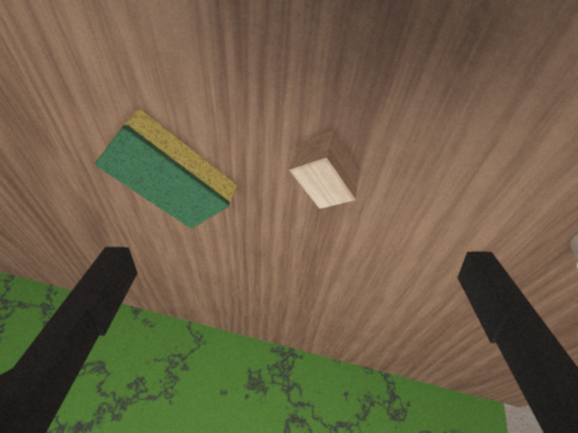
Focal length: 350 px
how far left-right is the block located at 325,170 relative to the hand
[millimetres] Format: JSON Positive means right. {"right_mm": 18}
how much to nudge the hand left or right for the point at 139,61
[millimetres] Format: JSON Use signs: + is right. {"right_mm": -103}
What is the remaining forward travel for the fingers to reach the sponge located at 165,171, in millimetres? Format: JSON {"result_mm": 151}
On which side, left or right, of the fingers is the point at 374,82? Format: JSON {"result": "right"}
